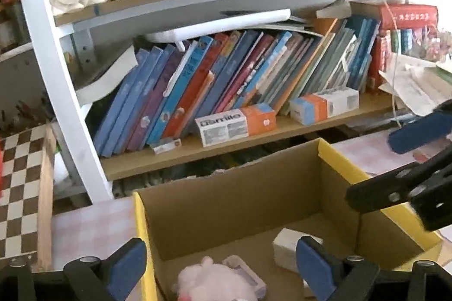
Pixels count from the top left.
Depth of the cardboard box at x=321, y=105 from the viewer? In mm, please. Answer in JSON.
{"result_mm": 598}
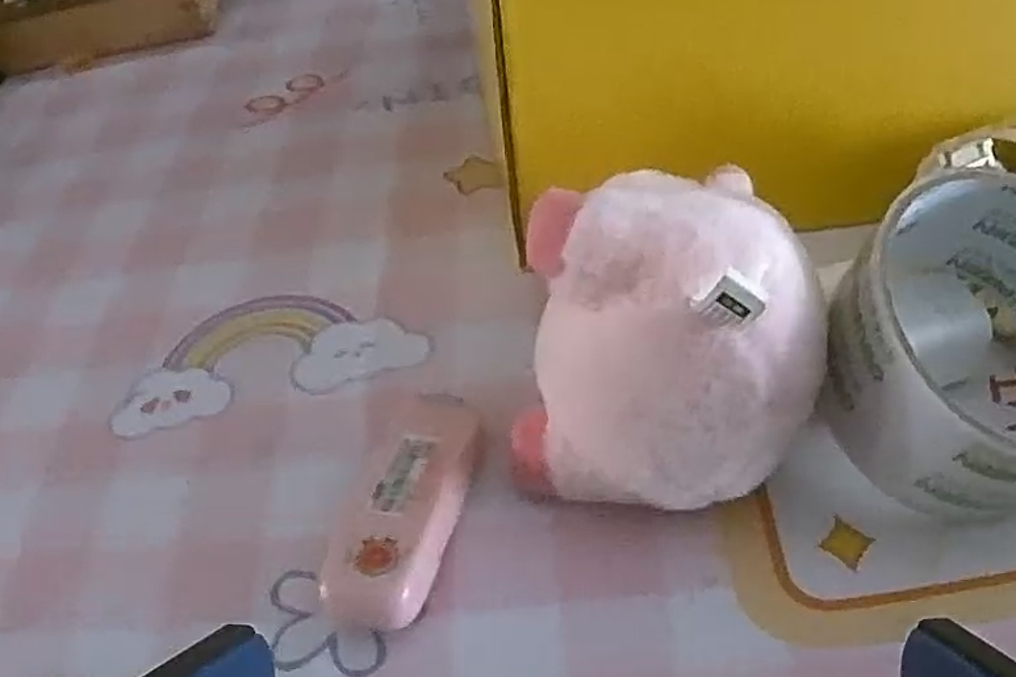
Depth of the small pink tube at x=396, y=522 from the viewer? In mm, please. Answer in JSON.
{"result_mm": 228}
